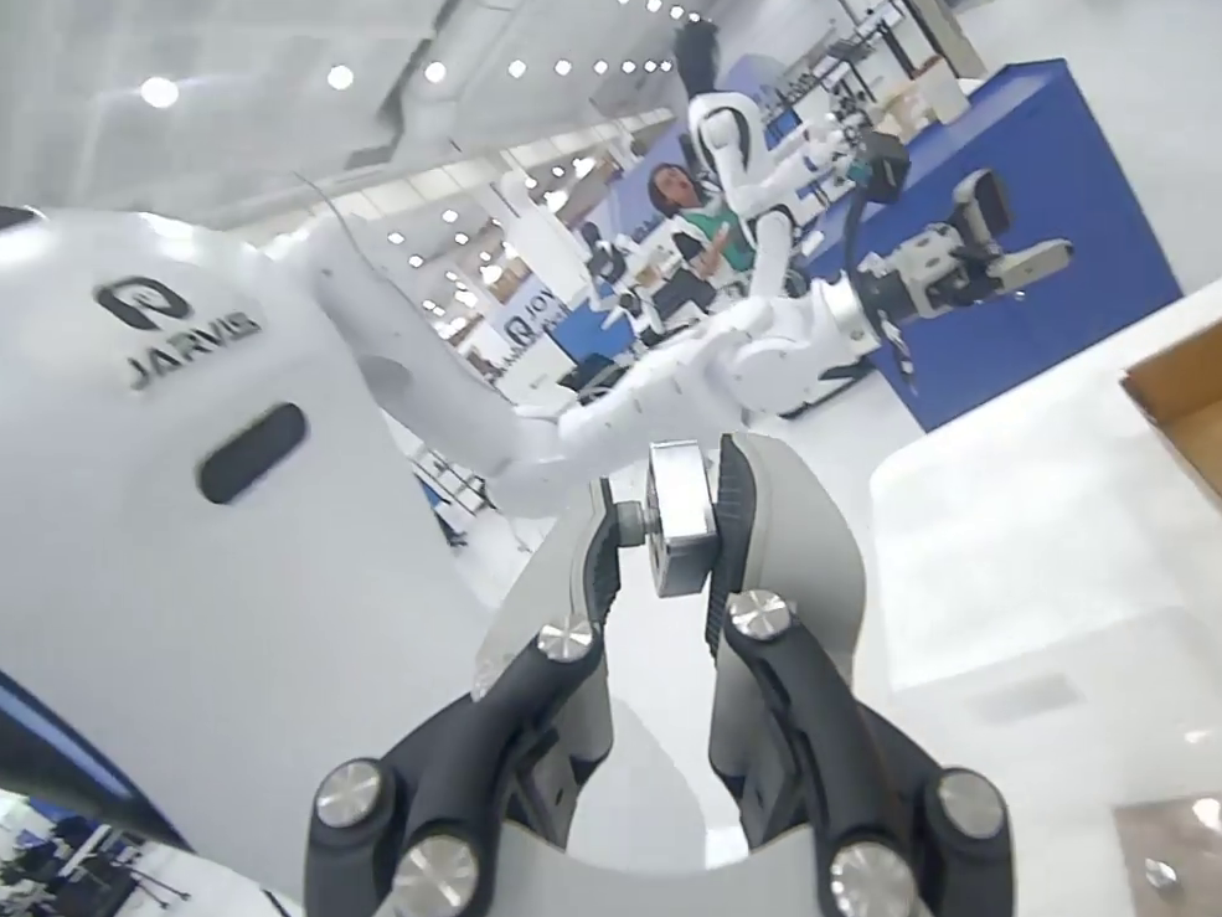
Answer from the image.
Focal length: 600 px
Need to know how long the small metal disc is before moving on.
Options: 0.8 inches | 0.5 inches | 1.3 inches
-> 1.3 inches
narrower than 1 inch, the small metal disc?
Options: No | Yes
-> Yes
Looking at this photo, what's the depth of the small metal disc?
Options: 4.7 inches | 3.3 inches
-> 4.7 inches
